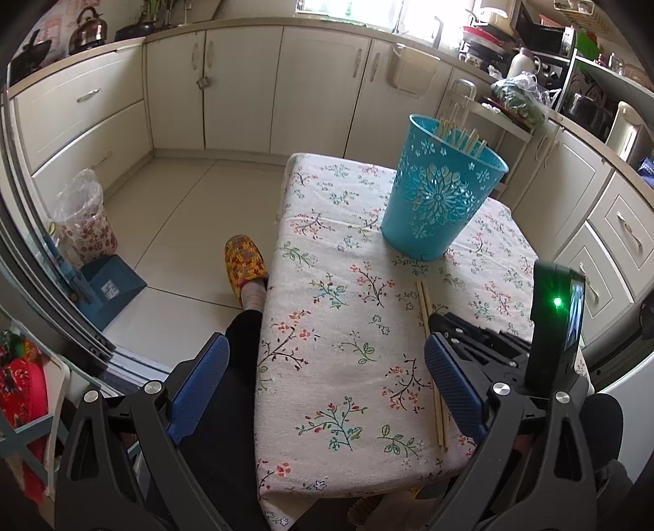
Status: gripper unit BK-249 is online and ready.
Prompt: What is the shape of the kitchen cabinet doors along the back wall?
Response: Rectangular

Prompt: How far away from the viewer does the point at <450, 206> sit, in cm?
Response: 24.4

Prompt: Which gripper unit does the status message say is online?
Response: BK-249

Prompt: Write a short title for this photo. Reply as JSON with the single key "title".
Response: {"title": "Gripper Over a Kitchen Table"}

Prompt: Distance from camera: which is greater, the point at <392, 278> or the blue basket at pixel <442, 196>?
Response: point at <392, 278>

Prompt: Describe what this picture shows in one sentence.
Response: A wide-angle view from a gripper shows a kitchen with white cabinets and a table covered in a floral cloth, holding a patterned container and some wooden chopsticks.

